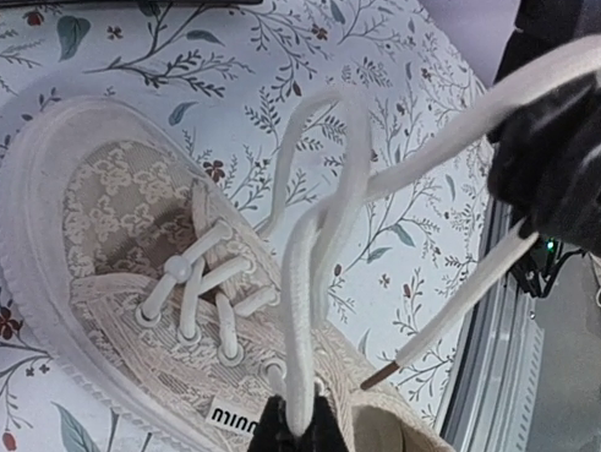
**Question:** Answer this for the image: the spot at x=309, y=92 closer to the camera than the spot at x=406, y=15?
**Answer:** yes

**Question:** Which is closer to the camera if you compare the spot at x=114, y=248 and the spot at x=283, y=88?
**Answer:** Out of the spot at x=114, y=248 and the spot at x=283, y=88, closest to the camera is the spot at x=114, y=248.

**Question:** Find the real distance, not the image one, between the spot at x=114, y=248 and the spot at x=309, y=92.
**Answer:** The direct distance between the spot at x=114, y=248 and the spot at x=309, y=92 works out to 198 mm.

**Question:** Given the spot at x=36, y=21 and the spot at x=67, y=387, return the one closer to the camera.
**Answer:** Comparing the spot at x=36, y=21 and the spot at x=67, y=387, the smaller distance from the camera belongs to the spot at x=67, y=387.

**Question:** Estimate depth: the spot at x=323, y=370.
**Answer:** The spot at x=323, y=370 is at a depth of 147 mm.

